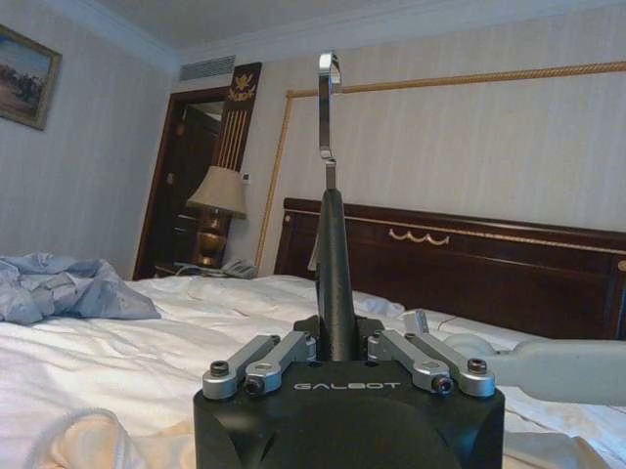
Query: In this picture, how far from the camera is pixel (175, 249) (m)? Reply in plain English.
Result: About 3.8 meters from the camera.
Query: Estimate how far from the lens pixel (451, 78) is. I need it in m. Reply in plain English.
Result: The camera is 2.2 meters from pixel (451, 78).
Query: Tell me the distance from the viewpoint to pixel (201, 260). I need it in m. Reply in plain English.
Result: Roughly 2.8 meters.
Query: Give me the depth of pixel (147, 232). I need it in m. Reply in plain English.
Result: The camera is 3.7 meters from pixel (147, 232).
